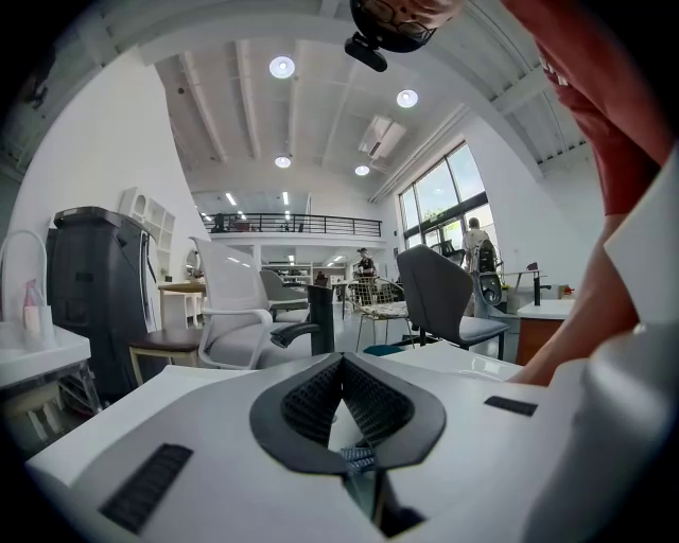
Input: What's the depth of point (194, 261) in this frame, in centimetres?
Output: 266.9 centimetres.
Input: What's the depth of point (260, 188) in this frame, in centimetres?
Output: 497.5 centimetres.
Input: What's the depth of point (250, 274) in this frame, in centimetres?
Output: 86.5 centimetres.
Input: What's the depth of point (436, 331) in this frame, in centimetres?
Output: 62.6 centimetres.
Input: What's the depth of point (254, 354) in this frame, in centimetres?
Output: 43.9 centimetres.
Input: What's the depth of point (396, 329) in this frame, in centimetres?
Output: 156.0 centimetres.
